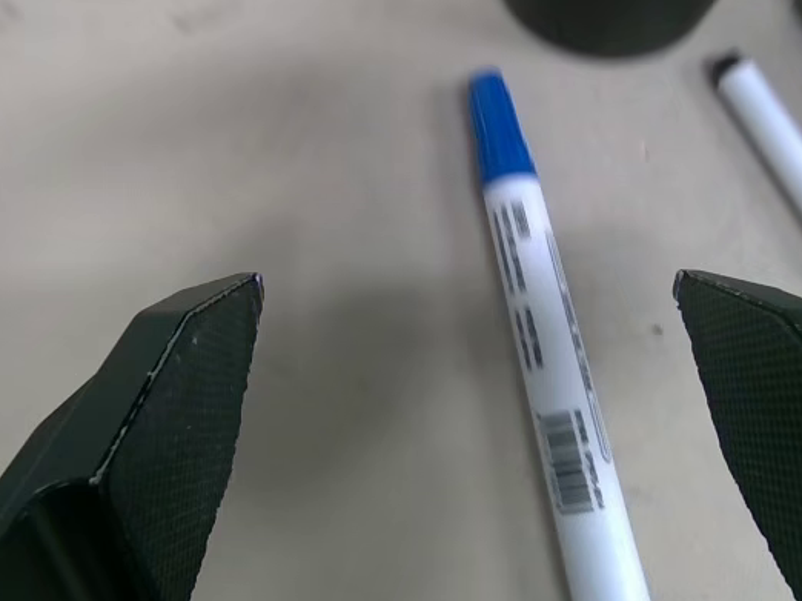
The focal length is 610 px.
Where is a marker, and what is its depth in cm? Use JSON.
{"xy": [604, 571], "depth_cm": 11.0}
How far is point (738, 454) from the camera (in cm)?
8.3
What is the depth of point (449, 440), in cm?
12.8
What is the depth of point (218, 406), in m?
0.08
